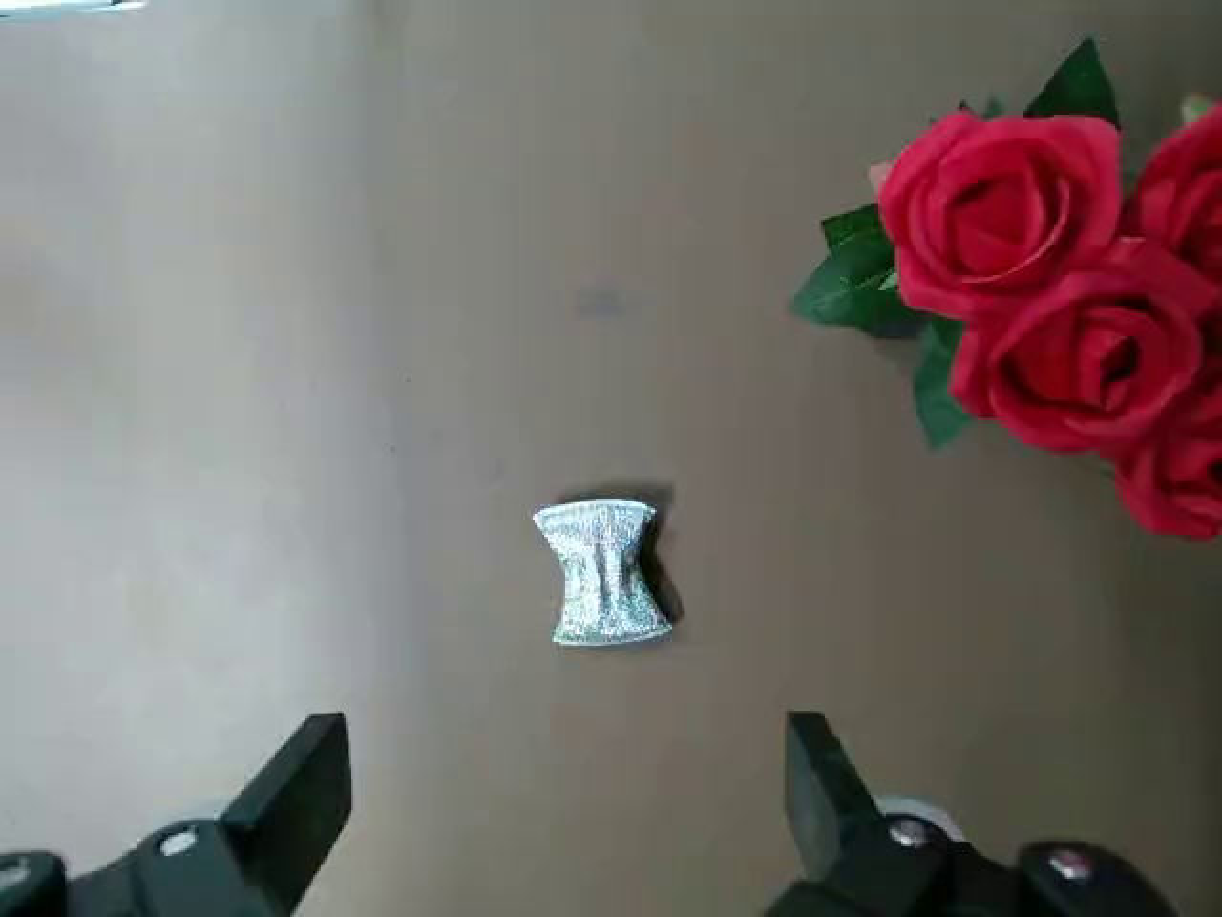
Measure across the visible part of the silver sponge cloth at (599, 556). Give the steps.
Real size ≈ 11.7 cm
Opposite edges: (591, 501), (613, 645)
Apparent size = √((613 - 591)² + (645 - 501)²) = 146 px
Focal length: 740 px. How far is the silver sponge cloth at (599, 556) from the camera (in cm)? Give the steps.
Distance from the camera = focal length · real size / apparent size = 740 · 11.7 / 146 = 59.3 cm
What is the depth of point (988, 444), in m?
0.576
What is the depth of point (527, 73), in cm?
55.5
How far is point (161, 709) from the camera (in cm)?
62.3
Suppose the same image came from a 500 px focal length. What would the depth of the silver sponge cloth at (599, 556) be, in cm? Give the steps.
Distance from the camera = focal length · real size / apparent size = 500 · 11.7 / 146 = 40.1 cm
